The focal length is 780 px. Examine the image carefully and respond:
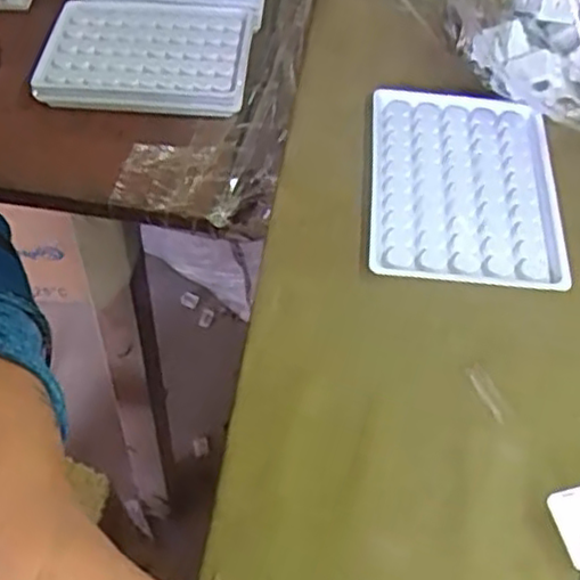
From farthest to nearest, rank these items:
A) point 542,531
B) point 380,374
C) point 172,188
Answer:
point 172,188 > point 380,374 > point 542,531

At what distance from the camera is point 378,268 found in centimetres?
36.9

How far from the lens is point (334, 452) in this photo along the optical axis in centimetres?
31.9

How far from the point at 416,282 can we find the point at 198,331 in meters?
0.88

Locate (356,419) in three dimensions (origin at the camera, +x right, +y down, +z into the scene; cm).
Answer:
(2.7, 5.3, 32.7)

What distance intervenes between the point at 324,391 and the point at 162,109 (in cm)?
22.9

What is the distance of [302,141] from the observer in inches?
16.53

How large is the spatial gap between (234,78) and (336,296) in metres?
0.19

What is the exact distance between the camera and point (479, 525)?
0.31 metres

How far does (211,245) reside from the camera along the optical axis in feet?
3.52

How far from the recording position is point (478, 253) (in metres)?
0.38

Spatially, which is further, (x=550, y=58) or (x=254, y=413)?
(x=550, y=58)

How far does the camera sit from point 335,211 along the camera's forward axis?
0.38 m

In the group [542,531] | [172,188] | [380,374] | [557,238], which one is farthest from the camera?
[172,188]

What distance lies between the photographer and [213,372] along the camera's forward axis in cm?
120.8

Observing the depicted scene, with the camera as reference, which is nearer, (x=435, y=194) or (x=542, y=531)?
(x=542, y=531)

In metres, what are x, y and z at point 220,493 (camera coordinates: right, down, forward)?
(-0.027, 0.079, 0.308)

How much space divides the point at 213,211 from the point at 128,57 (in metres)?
0.13

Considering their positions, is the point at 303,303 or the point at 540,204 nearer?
the point at 303,303

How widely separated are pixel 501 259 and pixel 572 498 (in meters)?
0.12

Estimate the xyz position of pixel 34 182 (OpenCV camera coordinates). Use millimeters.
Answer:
(-150, -63, 455)

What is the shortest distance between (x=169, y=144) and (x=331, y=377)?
0.21m

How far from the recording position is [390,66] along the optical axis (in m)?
0.46
